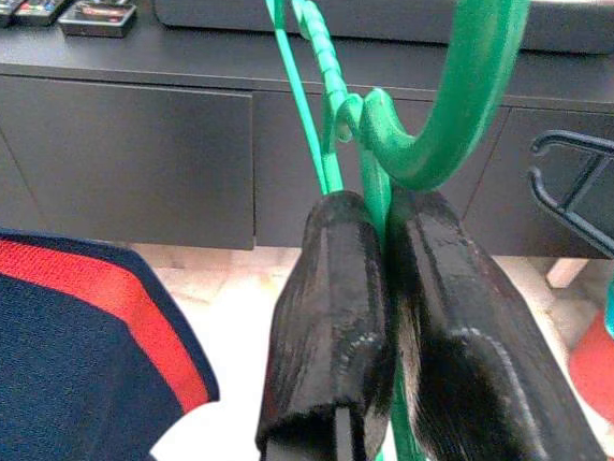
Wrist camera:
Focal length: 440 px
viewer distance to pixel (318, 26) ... 136 mm
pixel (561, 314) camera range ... 1076 mm
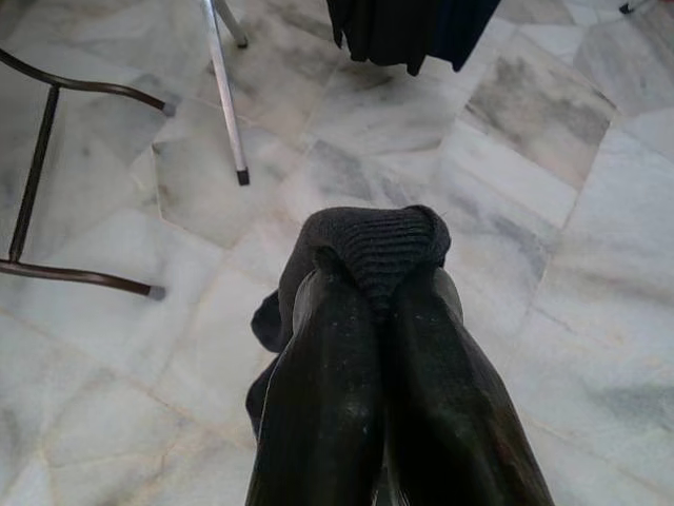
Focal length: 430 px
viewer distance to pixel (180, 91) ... 1065 mm
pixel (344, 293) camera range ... 68 mm
